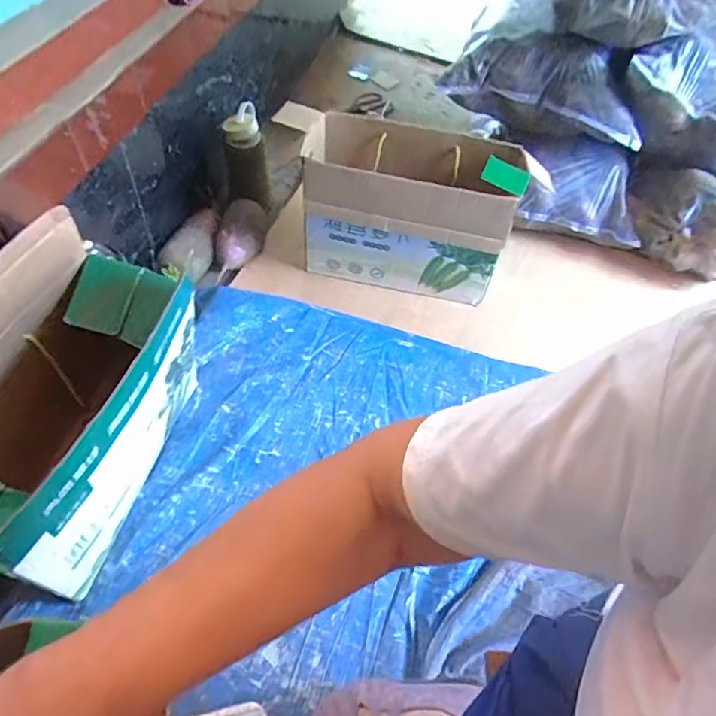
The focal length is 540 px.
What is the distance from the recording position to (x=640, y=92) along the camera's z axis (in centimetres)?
87.2

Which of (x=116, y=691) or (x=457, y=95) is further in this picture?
(x=457, y=95)

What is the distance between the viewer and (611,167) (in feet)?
3.408

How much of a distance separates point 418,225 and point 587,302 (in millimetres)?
547

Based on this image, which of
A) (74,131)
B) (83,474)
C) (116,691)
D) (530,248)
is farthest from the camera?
(530,248)

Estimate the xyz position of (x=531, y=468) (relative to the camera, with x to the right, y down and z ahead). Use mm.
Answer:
(73, 47, 228)

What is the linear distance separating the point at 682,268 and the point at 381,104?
0.747 meters

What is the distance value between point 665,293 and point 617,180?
0.845 feet

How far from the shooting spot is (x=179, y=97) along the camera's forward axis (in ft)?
2.820

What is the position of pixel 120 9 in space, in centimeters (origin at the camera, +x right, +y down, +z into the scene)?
(-30.8, -45.3, 70.1)

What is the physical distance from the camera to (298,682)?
669 mm

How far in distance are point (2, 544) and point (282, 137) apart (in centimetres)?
82.5

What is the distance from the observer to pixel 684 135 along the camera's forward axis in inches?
38.30

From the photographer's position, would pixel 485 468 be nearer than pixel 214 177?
Yes

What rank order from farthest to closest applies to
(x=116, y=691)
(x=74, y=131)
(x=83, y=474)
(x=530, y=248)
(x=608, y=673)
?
(x=530, y=248) → (x=74, y=131) → (x=83, y=474) → (x=116, y=691) → (x=608, y=673)

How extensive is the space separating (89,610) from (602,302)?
1116mm

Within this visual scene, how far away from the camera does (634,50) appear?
0.920m

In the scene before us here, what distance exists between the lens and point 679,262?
1094 millimetres

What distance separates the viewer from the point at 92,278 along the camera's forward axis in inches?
24.31

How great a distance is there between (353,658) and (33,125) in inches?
28.97

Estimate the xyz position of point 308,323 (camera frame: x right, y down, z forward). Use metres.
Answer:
(-0.088, -0.063, 0.965)

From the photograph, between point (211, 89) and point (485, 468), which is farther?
point (211, 89)

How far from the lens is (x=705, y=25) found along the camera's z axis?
96.7 centimetres
